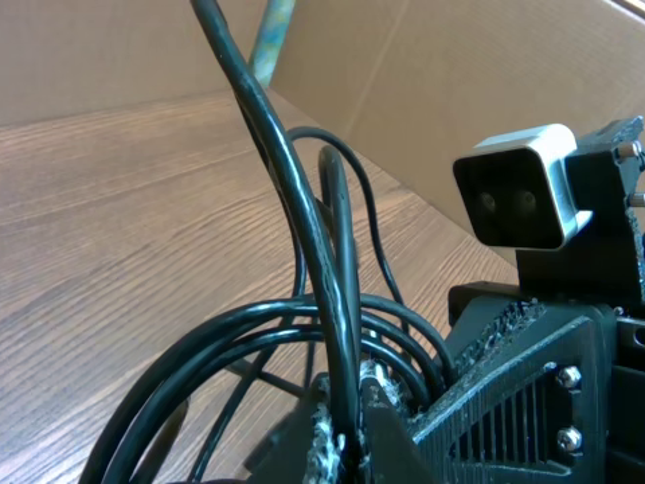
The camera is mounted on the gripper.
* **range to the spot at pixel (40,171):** 55.4 cm
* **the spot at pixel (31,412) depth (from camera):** 36.7 cm
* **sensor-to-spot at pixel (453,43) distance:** 72.1 cm
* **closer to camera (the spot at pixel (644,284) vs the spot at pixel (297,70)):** the spot at pixel (644,284)
